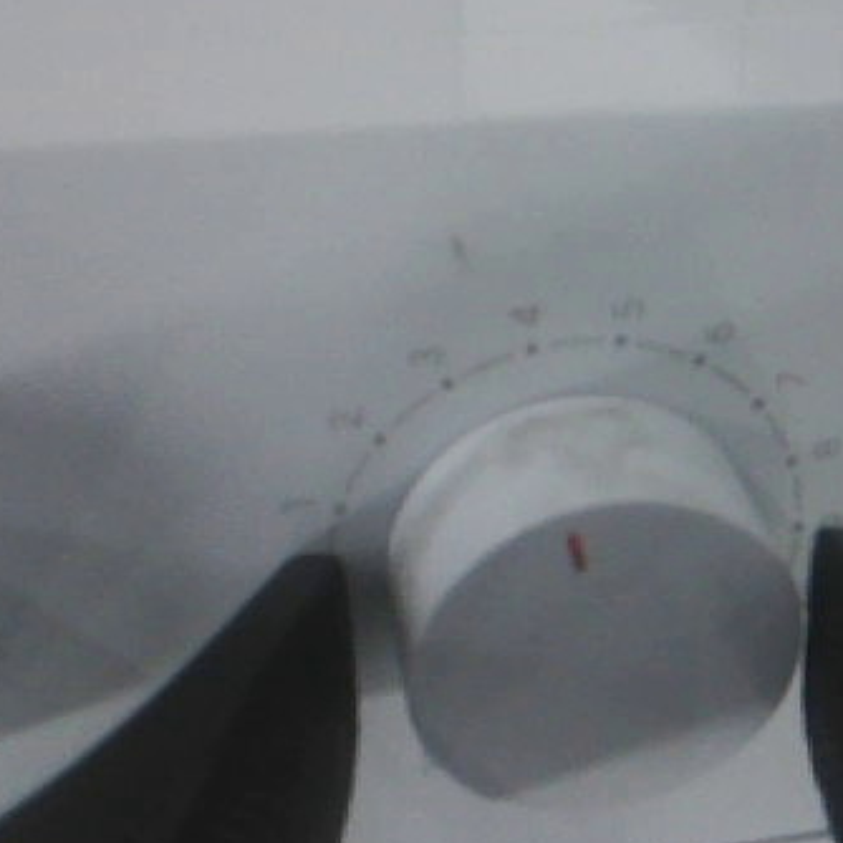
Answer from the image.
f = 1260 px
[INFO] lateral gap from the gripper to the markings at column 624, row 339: Right: 7 mm.
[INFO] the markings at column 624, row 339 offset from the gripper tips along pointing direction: 8 mm.
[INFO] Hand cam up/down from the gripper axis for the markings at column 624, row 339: Up.
